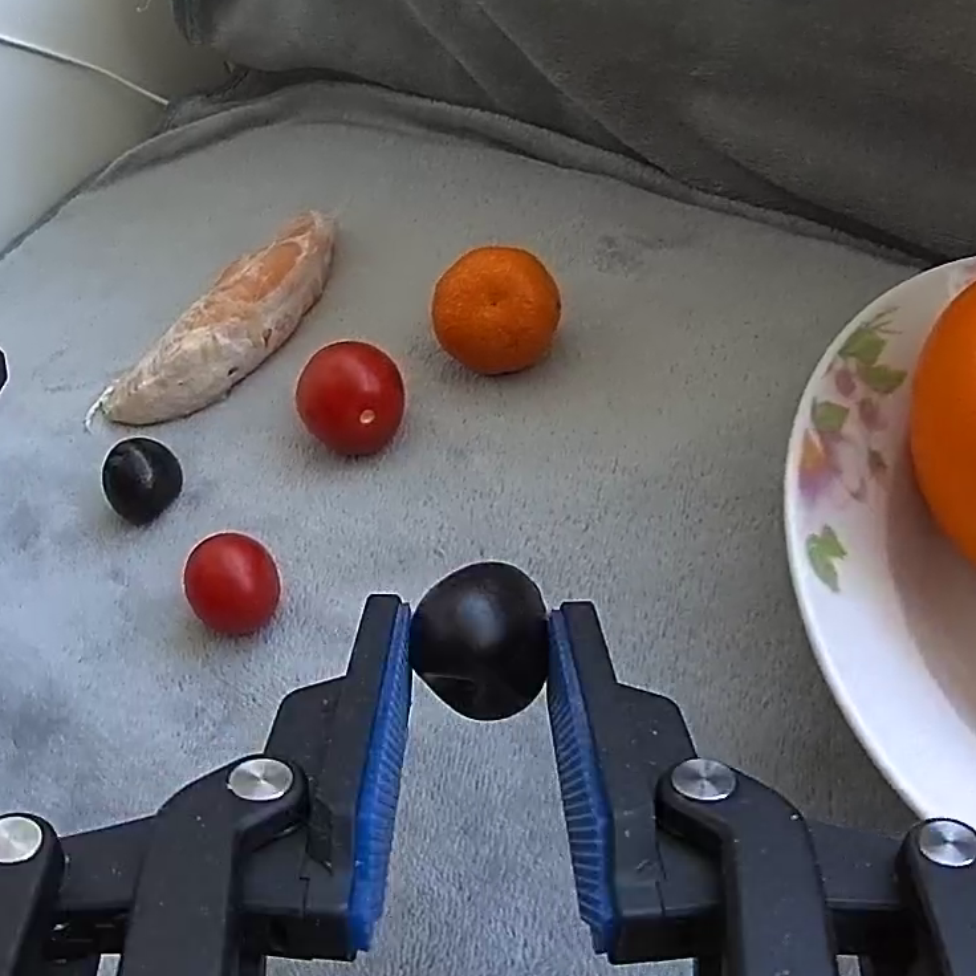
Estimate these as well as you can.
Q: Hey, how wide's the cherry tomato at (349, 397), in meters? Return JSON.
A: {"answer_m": 0.031}
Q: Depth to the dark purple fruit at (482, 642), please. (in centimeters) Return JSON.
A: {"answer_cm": 11.3}
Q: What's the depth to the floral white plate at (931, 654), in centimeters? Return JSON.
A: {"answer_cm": 14.0}
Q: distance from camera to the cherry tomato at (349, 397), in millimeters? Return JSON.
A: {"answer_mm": 218}
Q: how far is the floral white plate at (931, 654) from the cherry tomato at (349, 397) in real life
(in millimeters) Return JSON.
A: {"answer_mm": 156}
